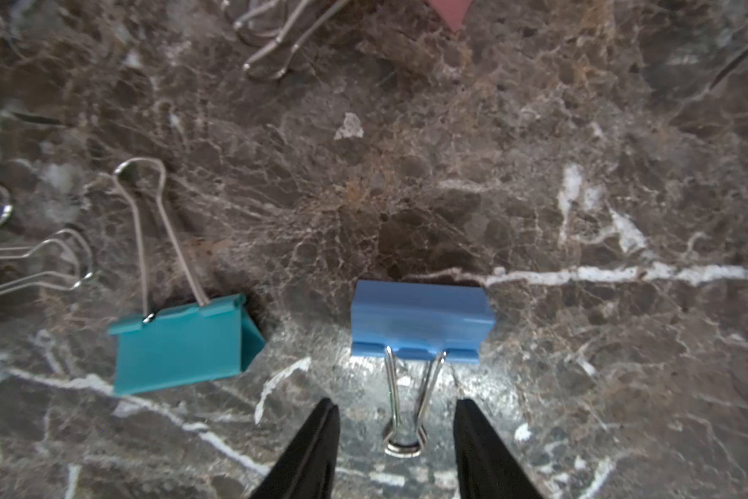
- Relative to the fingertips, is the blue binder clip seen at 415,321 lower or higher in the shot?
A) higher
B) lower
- A
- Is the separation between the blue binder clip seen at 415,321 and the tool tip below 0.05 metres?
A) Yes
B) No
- A
